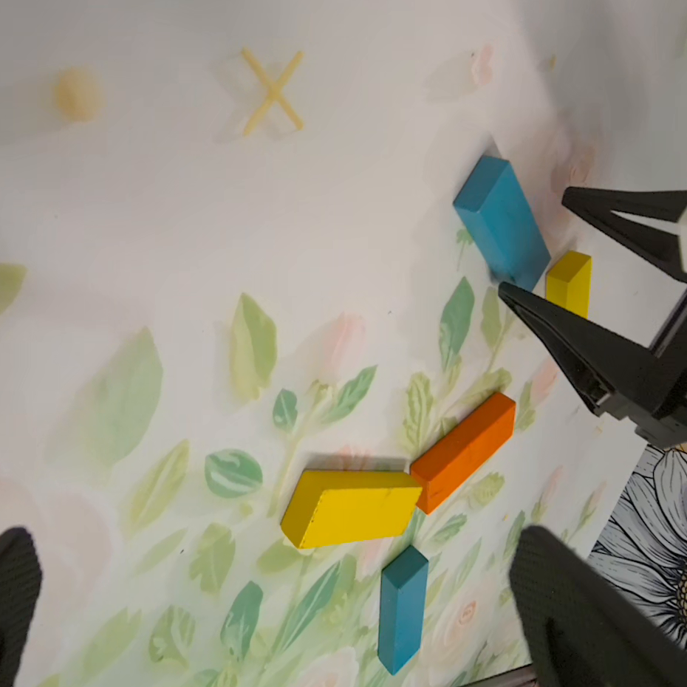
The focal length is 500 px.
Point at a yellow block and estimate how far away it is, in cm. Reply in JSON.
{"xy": [349, 507], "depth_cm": 23.8}
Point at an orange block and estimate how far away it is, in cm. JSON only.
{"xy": [452, 461], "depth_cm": 28.8}
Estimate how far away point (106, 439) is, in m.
0.16
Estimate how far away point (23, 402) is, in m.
0.14
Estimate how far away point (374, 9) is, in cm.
17.2
